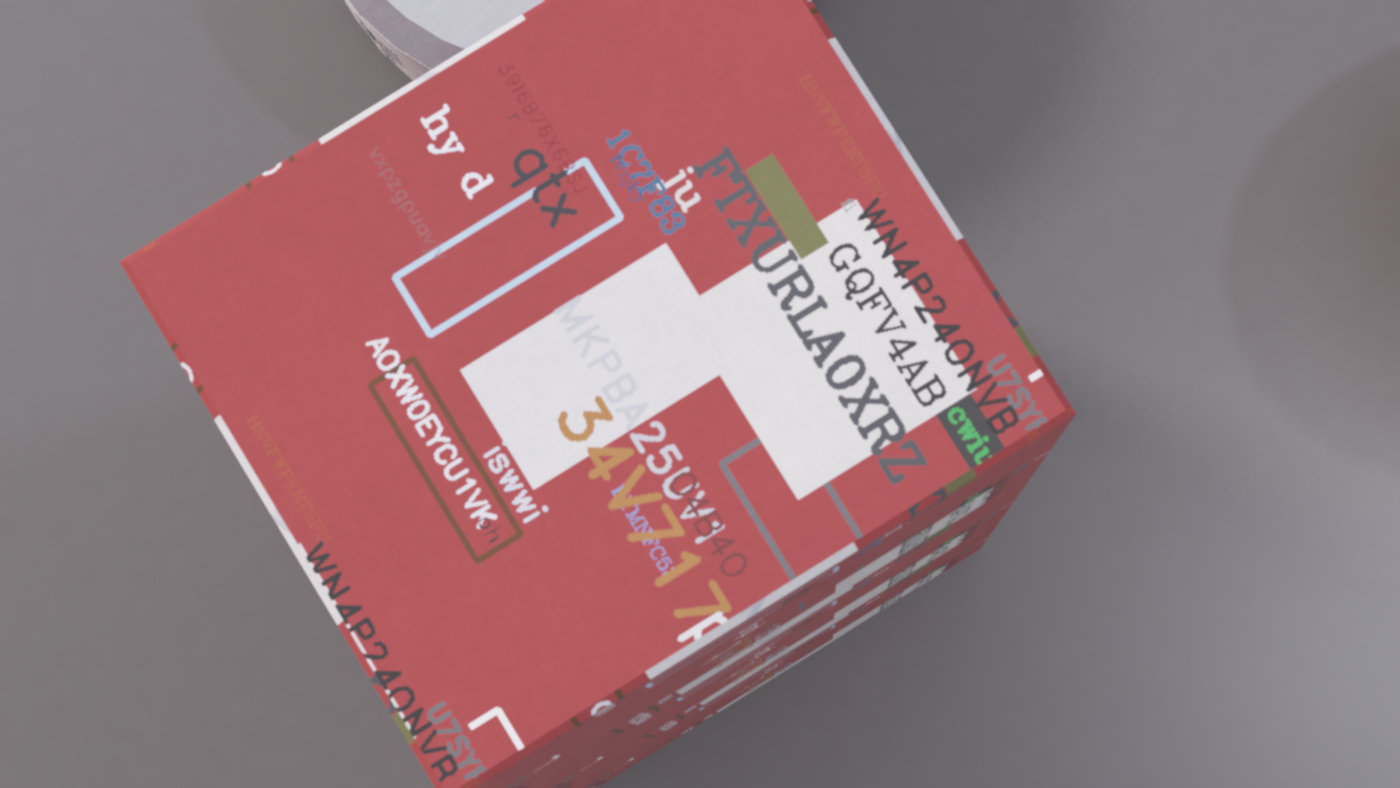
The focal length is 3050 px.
which is nearer, the spot at (339, 468) or the spot at (1291, 166)
a) the spot at (1291, 166)
b) the spot at (339, 468)

b) the spot at (339, 468)

The spot at (514, 763): more than 10cm from the lens or not?
a) No
b) Yes

b) Yes

Work out how far the spot at (751, 388) is from the camera's viewpoint.
a) 18cm
b) 29cm

b) 29cm

Hey, which is nearer the camera, the spot at (275, 445) or the spot at (974, 245)?
a) the spot at (275, 445)
b) the spot at (974, 245)

a) the spot at (275, 445)

Tell me how far into the scene the spot at (353, 635) sits, measured from the camera.
a) 46cm
b) 71cm
c) 110cm
d) 29cm

d) 29cm

Determine the distance from the spot at (275, 445) to the spot at (751, 388).
a) 5cm
b) 9cm

a) 5cm

how far apart the spot at (974, 245) and the spot at (353, 635)
a) 4cm
b) 12cm
c) 21cm
d) 7cm

c) 21cm

